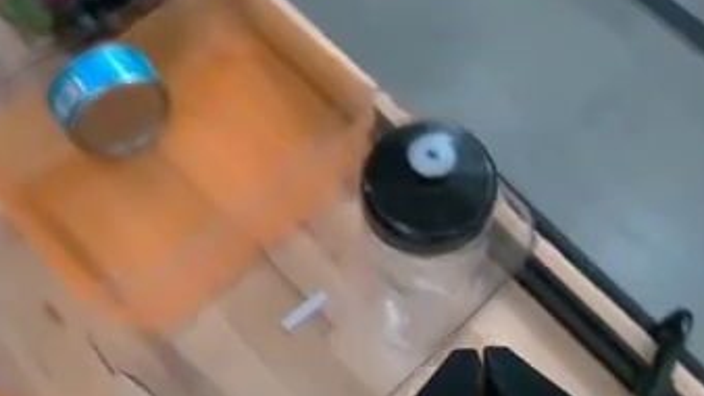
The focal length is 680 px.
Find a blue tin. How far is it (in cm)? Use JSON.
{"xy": [105, 94], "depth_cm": 48.7}
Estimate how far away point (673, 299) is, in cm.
146.8
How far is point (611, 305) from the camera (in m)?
0.524
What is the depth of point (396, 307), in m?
0.519
